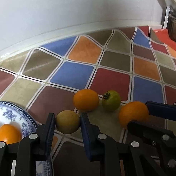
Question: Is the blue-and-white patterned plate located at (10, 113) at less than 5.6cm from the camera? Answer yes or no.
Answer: no

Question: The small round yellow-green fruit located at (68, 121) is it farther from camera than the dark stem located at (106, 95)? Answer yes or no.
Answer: no

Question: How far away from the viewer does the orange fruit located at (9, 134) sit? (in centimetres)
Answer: About 10.1cm from the camera.

